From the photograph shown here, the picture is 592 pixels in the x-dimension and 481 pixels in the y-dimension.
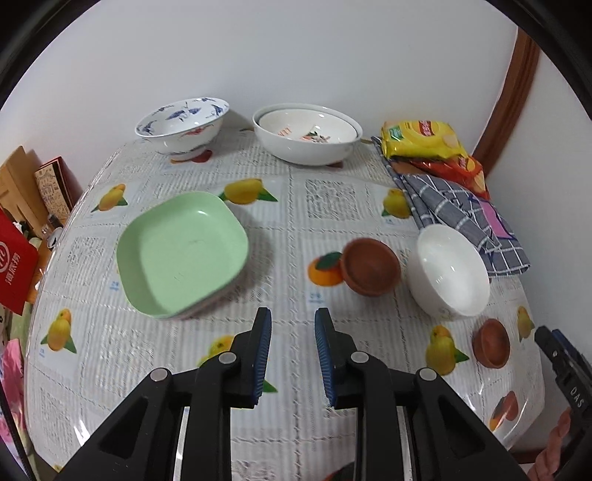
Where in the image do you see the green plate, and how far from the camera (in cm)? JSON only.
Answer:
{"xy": [181, 252], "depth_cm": 24.2}

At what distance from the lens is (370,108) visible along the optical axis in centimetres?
41.9

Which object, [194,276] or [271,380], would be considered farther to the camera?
[194,276]

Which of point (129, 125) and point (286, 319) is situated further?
point (129, 125)

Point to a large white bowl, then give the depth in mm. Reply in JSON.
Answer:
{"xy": [307, 143], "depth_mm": 298}

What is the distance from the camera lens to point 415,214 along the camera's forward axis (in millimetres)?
327

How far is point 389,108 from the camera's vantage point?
41.3 cm

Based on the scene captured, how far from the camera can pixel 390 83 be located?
35.9 centimetres

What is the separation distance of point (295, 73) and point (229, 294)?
438 mm

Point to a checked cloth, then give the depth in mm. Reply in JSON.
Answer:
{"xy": [459, 211], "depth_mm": 256}

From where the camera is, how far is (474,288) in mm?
221

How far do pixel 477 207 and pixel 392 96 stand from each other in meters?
0.30

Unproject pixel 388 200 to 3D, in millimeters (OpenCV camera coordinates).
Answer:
(159, -94, 345)

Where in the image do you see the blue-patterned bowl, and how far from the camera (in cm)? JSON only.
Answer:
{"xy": [181, 126], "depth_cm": 38.5}

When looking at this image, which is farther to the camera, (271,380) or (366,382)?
(271,380)

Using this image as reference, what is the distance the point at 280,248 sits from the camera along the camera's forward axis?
0.897ft

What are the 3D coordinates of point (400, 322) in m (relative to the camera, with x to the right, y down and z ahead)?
(0.125, 0.075, 0.235)

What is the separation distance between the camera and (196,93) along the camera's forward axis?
0.36 meters

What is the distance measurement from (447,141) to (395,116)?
15.5 centimetres

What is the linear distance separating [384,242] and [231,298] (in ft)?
0.70

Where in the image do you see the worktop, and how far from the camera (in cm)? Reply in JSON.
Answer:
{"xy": [333, 192], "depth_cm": 33.8}

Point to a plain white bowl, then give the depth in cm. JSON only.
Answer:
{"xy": [450, 272], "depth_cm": 25.4}

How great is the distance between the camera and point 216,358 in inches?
2.99
